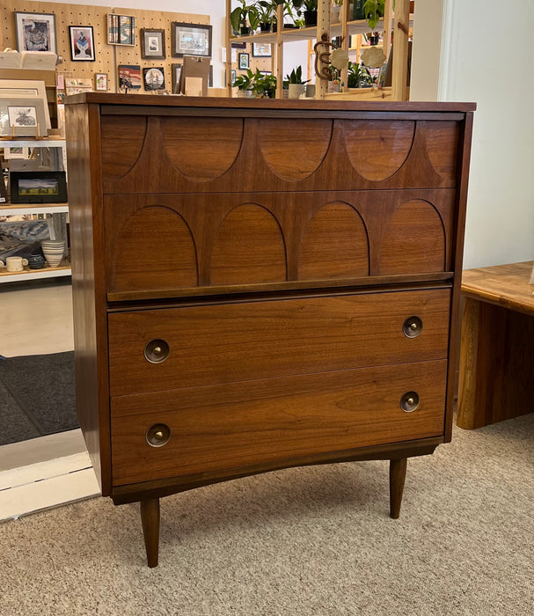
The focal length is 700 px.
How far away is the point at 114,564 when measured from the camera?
1799 mm

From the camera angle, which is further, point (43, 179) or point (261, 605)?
point (43, 179)

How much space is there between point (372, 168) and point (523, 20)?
1.49 meters

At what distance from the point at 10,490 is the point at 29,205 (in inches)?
131

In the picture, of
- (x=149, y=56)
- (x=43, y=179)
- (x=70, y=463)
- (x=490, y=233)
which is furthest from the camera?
(x=149, y=56)

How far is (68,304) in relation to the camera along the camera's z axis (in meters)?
4.57

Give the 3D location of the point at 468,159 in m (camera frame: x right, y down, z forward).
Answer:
(0.52, -0.38, 1.80)

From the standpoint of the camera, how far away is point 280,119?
62.3 inches

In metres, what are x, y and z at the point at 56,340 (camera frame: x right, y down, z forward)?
(-1.15, 0.18, 3.80)

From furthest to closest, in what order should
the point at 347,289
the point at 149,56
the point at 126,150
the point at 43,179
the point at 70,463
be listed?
the point at 149,56 > the point at 43,179 > the point at 70,463 > the point at 347,289 > the point at 126,150

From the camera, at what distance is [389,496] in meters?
2.16

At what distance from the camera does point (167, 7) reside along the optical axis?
320 inches

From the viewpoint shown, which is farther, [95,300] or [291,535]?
[291,535]

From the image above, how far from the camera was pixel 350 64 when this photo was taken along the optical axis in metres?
3.96

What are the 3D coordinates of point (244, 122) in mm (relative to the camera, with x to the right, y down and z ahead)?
(-51, -413, 1557)

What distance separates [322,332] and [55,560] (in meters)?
0.91

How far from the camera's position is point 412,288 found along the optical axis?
1814 mm

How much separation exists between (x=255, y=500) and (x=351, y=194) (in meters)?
1.00

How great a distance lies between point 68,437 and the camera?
102 inches

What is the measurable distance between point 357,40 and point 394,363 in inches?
263

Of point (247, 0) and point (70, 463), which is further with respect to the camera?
point (247, 0)

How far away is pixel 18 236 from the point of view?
5324mm

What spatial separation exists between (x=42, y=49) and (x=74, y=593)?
703 centimetres
